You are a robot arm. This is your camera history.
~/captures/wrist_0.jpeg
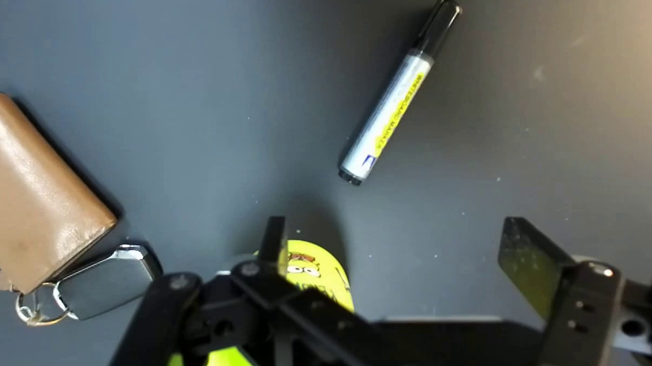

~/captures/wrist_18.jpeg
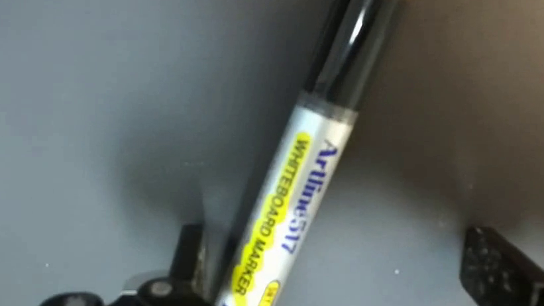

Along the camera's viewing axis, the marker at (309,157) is 14 cm out.
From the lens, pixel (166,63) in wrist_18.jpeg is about 15 cm away.
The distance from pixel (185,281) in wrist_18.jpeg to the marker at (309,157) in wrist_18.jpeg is 5 cm.
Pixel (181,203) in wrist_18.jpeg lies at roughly 16 cm from the camera.
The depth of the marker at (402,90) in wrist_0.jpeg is 25 cm.
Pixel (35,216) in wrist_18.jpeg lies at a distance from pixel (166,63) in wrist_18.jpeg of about 7 cm.
